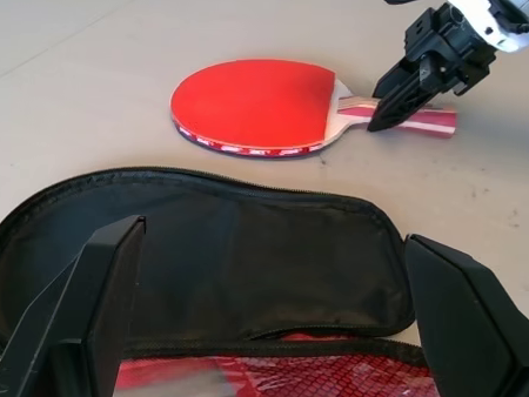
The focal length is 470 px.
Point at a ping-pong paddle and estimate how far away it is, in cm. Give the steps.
Pixel: (242, 107)
Edge pixels: (172, 108), (374, 108)
Apparent size = 374 − 172 = 202 px
Actual size ≈ 17.9 cm
Distance from the camera = focal length × actual size ÷ apparent size = 470 × 17.9 ÷ 202 = 41.6 cm
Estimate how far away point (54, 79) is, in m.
0.485
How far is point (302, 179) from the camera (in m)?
0.366
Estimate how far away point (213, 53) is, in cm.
50.7
